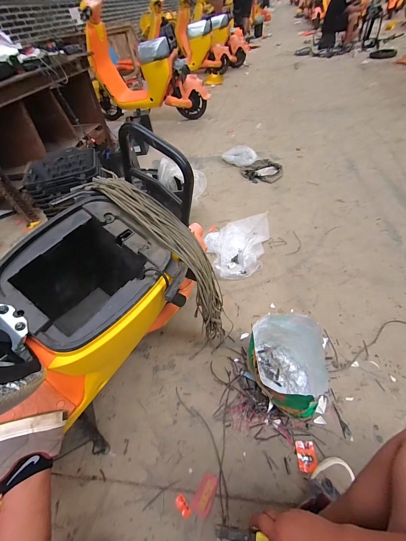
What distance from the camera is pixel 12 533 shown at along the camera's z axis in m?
0.413

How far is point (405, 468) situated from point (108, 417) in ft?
2.560

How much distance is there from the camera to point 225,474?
2.190 feet

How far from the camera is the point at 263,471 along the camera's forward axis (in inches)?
26.29

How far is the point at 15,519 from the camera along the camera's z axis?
42.8 centimetres

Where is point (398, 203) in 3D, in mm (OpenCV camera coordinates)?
(1147, -396, 1383)

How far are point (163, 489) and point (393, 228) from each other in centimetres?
146.0

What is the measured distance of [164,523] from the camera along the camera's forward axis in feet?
2.017

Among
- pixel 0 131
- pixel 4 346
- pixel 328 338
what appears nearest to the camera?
pixel 4 346

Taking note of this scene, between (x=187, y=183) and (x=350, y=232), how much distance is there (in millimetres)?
1080

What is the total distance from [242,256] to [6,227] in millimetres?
1645

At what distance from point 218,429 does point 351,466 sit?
378mm

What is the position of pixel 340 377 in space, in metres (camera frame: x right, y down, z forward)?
(0.468, 0.364, 0.802)

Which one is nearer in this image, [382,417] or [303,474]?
[303,474]

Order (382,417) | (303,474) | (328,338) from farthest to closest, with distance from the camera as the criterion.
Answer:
(328,338), (382,417), (303,474)

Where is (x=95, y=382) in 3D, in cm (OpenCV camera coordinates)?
(-28.3, 29.7, 62.2)

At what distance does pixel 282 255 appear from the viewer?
1.194m

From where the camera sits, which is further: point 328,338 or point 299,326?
point 328,338

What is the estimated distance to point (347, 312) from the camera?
0.940 meters

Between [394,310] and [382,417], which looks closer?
[382,417]

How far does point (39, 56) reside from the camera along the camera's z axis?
152.0cm

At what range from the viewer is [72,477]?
2.245 feet

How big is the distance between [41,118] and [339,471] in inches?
95.95
